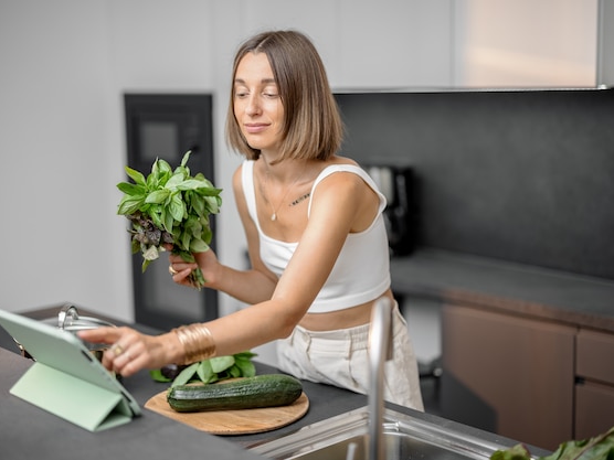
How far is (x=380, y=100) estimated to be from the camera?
401cm

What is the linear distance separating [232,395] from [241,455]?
2.03 ft

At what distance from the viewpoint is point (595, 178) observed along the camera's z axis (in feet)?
10.8

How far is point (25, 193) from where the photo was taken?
15.1ft

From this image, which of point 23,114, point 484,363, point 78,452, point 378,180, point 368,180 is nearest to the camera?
point 78,452

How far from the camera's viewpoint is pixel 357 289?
2.21 m

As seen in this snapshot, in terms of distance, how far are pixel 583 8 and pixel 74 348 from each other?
2.08m

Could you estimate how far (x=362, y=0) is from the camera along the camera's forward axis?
3.40 m

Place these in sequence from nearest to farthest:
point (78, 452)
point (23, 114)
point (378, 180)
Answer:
point (78, 452)
point (378, 180)
point (23, 114)

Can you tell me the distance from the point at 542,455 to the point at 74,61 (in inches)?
148

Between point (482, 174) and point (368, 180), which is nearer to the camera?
point (368, 180)

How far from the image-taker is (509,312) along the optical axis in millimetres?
3138

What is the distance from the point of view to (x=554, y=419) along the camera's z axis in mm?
3057

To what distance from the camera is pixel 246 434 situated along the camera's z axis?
176 centimetres

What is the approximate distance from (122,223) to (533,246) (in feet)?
7.56

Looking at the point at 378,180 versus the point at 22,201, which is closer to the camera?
the point at 378,180

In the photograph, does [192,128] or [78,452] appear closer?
[78,452]

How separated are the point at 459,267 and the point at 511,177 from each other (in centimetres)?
41

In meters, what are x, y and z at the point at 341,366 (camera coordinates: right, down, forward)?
(0.08, 0.33, 2.18)

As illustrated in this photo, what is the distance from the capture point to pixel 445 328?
3333 mm

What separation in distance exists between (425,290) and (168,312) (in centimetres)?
176

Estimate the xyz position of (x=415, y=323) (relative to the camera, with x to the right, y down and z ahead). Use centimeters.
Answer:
(47, 40, 393)

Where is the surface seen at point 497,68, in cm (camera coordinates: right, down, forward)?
(63, -54, 303)
